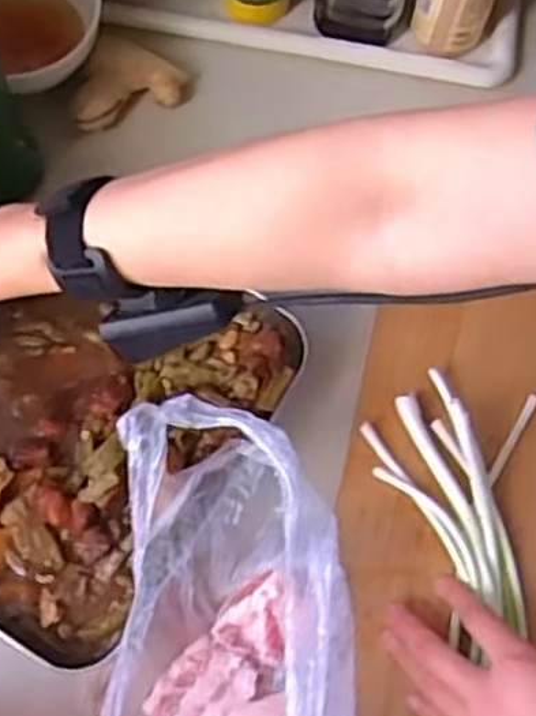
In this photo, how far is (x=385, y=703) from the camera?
0.551m

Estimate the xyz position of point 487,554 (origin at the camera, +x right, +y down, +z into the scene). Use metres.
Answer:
(0.135, 0.120, 0.557)

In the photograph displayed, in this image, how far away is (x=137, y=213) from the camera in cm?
38.6

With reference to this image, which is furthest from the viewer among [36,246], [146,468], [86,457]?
[86,457]

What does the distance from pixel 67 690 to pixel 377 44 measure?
0.511m

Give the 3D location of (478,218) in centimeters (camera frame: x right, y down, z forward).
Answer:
(7.3, -4.9, 30.8)

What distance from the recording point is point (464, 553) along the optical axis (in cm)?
55.6

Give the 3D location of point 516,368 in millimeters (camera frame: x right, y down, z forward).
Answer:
(168, 6, 603)

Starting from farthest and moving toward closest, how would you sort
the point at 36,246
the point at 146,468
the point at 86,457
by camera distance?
the point at 86,457 → the point at 146,468 → the point at 36,246

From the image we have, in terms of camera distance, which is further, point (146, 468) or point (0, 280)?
point (146, 468)

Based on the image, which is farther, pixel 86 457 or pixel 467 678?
pixel 86 457

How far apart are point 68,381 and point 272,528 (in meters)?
0.168

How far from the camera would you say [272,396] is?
1.936 ft

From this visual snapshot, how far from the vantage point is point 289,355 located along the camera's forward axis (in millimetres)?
600

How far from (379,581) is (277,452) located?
134mm

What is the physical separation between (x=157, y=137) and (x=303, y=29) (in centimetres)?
15.1

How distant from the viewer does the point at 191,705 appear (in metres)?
0.503

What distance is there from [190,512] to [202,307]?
15.7 cm

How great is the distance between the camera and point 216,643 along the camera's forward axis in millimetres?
520

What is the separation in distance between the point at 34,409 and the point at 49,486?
55 millimetres

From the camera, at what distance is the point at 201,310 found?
43.5cm

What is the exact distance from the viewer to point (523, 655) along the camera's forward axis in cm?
47.6

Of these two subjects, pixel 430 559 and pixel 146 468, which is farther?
pixel 430 559
